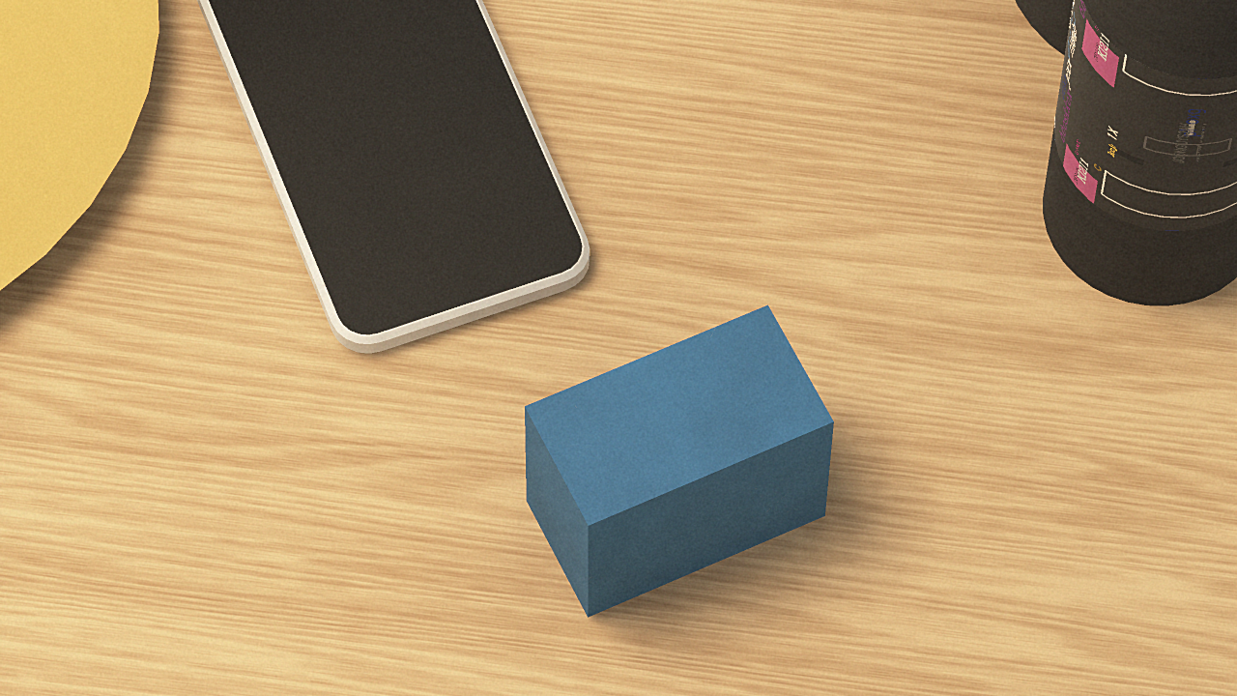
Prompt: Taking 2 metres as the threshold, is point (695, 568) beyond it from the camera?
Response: no

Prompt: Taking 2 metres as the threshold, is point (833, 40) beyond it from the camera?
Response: no

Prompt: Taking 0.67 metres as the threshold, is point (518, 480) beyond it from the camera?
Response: yes

